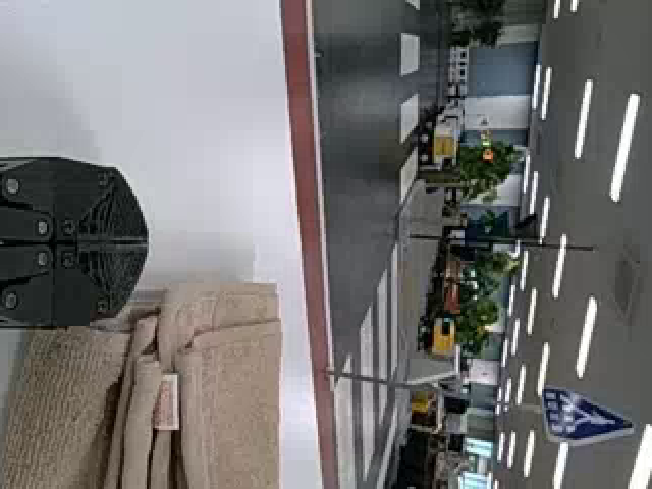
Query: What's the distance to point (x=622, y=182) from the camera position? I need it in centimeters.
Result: 557.9 cm
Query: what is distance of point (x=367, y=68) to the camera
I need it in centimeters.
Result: 431.5 cm
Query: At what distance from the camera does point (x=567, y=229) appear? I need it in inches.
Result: 328.3 in
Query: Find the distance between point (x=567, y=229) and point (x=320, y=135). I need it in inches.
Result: 269.4 in
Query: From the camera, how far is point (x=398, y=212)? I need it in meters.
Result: 6.667 m
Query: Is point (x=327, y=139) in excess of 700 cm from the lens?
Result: No
